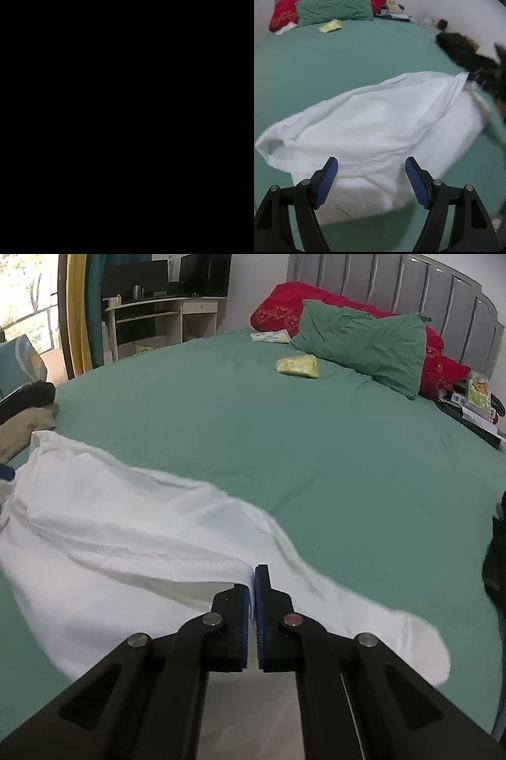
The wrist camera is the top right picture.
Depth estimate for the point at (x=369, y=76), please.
0.25 m
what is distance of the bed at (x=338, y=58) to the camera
0.28 m
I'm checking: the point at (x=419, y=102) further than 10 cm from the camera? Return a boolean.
true
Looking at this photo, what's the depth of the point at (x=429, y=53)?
0.41 m
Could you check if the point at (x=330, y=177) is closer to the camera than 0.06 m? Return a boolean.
false
